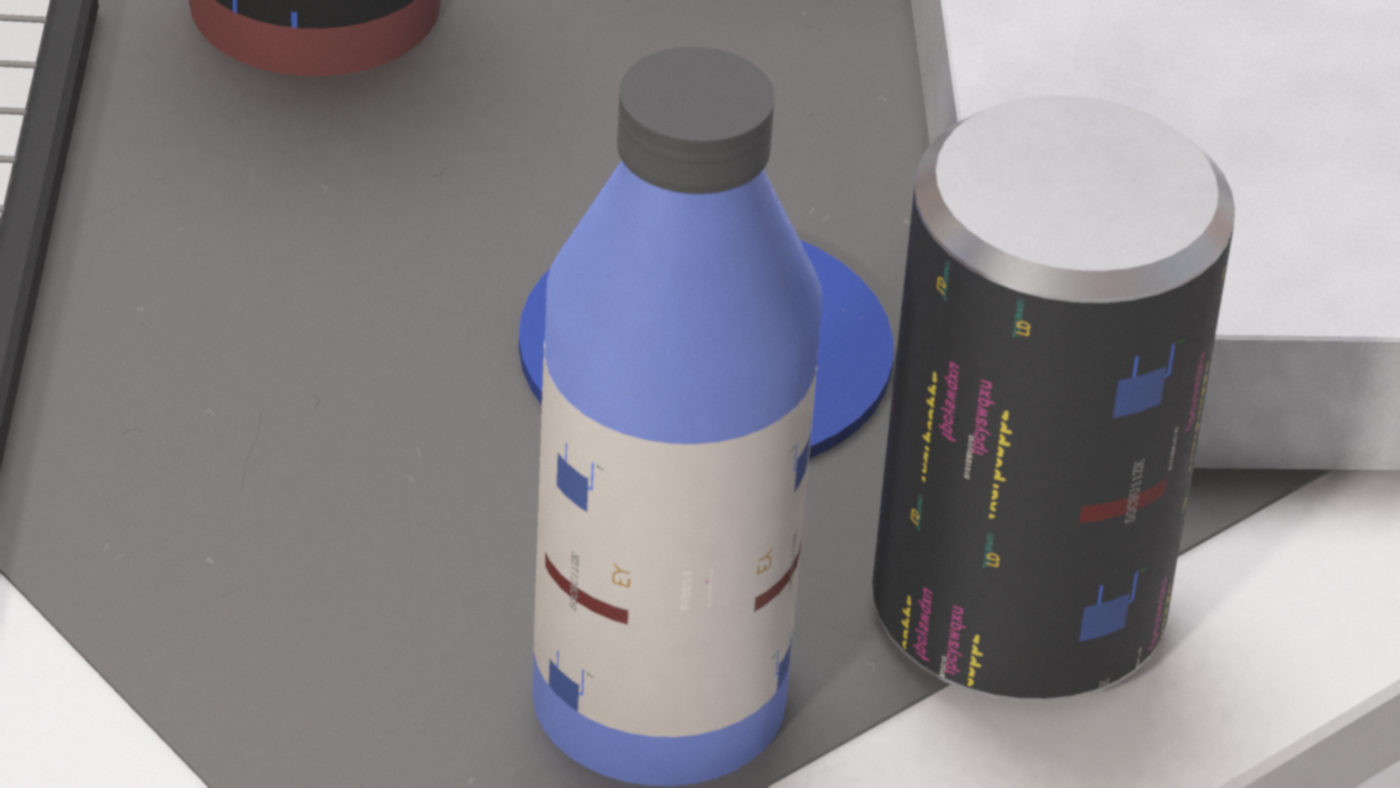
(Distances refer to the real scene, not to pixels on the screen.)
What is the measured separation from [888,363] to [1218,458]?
81mm

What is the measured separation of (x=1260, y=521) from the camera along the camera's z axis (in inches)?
39.07

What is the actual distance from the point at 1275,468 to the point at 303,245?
0.789 ft

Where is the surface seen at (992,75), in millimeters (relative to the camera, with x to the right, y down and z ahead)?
(71, -77, 1046)

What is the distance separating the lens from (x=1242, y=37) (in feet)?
3.488

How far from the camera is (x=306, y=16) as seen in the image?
108.7 centimetres

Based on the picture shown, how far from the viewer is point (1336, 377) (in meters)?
0.985

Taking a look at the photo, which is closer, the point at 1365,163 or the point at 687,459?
the point at 687,459

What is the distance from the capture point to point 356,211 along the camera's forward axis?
1.059m

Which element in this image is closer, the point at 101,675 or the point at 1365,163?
the point at 101,675

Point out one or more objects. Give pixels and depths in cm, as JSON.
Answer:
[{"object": "can", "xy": [1048, 394], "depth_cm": 87.9}]

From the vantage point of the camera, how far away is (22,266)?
101.5 cm

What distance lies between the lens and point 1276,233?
100.5 centimetres

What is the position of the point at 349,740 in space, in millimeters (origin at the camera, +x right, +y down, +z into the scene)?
(-75, 74, 923)

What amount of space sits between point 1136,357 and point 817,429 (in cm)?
14.0

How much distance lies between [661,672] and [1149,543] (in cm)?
10.9

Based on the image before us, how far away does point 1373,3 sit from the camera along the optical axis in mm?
1077

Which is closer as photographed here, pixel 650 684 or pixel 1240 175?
pixel 650 684
